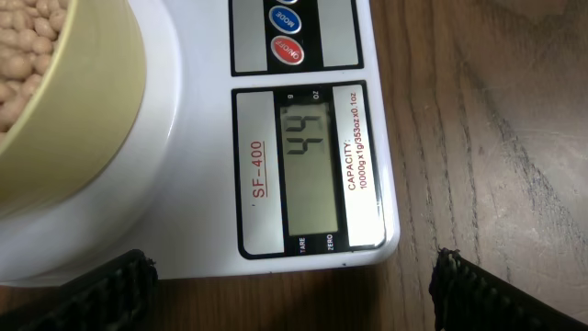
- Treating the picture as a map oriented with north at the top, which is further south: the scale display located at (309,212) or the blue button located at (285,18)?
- The scale display.
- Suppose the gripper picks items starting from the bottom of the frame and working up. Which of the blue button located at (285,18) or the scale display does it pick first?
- The scale display.
